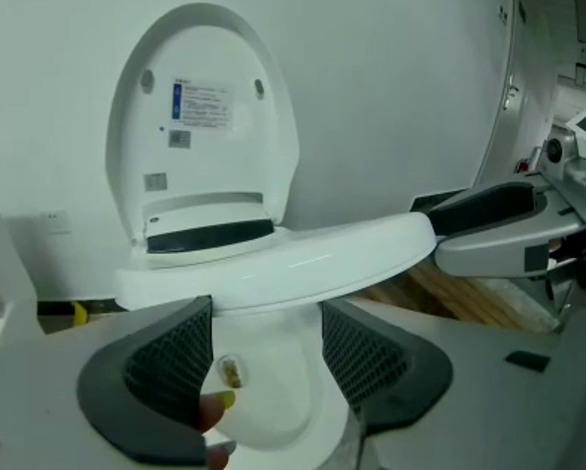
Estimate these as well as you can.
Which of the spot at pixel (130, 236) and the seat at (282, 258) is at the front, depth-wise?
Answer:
the seat at (282, 258)
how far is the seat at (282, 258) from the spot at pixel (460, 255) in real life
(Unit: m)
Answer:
It's about 0.114 m.
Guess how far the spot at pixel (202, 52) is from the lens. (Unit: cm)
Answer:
36.8 cm or so.
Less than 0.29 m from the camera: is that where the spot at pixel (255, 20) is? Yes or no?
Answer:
No.
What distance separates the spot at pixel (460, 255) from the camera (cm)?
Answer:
Around 13.1 cm.
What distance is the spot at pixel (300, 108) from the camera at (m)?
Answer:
Somewhere near 0.620 m.
